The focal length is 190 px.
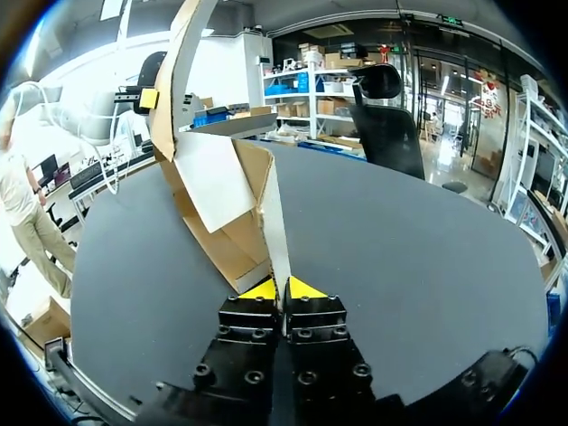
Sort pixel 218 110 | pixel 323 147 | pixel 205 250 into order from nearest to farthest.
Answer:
1. pixel 205 250
2. pixel 218 110
3. pixel 323 147

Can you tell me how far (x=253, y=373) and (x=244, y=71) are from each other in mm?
3984

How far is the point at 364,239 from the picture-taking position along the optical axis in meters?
0.224

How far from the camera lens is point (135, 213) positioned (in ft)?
1.020

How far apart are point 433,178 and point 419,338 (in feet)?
10.505

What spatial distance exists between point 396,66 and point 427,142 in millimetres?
3483

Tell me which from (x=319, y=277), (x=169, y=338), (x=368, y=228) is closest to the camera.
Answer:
(x=169, y=338)

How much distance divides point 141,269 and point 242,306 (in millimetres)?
199

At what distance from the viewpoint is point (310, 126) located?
2996 mm

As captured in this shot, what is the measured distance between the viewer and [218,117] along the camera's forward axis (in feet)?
6.552

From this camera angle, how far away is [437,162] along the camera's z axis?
2898 mm

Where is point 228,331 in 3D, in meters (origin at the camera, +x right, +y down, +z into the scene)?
(-0.024, 0.050, 0.066)

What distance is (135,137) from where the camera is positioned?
1.497 m

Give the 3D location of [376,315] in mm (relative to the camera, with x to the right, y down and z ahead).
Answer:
(81, 91, 137)

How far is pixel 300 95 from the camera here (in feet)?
8.617

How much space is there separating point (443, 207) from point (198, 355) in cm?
43.0

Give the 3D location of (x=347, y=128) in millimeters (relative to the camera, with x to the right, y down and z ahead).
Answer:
(1009, -1341, 2715)

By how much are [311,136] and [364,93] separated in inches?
91.10

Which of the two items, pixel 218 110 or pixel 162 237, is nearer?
pixel 162 237

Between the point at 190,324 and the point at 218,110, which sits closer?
the point at 190,324

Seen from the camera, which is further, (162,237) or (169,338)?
(162,237)

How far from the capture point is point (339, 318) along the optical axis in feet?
0.241

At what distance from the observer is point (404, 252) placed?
19.6 cm
